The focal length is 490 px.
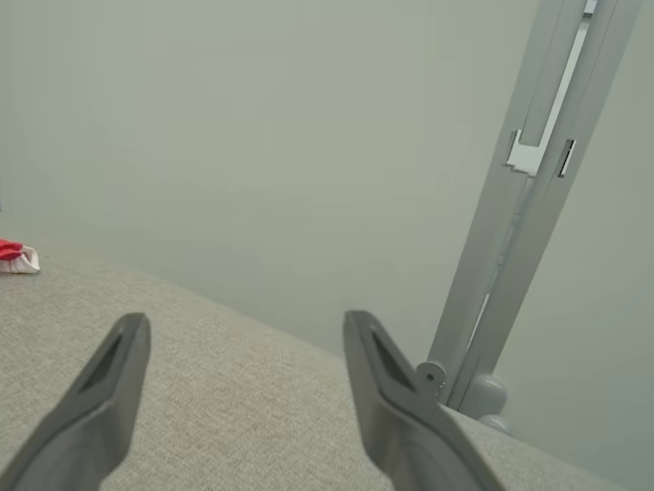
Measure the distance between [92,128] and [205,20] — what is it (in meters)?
0.293

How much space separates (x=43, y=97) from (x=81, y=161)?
0.486ft

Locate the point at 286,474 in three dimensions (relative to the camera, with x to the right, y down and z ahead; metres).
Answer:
(-0.017, 0.100, 0.206)

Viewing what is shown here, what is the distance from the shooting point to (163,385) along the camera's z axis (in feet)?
0.801

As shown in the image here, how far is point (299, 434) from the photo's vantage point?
0.769 feet

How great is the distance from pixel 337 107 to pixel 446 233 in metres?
0.188

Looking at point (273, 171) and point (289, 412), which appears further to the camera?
point (273, 171)

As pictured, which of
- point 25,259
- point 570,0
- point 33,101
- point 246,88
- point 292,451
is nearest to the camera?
point 292,451

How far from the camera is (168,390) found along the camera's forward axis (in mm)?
240

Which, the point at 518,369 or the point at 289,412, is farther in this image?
the point at 518,369

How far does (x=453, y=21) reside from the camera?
520 millimetres

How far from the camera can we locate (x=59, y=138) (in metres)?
0.840

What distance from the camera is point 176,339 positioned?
0.966ft

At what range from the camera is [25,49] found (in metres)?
0.828

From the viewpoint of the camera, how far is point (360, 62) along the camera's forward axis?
22.30 inches

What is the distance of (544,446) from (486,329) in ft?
0.471

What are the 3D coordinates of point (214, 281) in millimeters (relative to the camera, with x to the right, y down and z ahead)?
(-171, 55, 731)

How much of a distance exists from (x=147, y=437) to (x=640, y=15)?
1.655 ft

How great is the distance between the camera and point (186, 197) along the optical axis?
0.723 m

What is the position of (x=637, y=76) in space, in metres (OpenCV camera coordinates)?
(0.257, -0.141, 0.474)

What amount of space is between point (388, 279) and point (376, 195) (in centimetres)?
10.0

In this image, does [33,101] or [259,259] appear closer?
[259,259]

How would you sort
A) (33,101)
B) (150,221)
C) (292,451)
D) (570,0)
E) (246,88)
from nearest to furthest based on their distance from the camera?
(292,451), (570,0), (246,88), (150,221), (33,101)
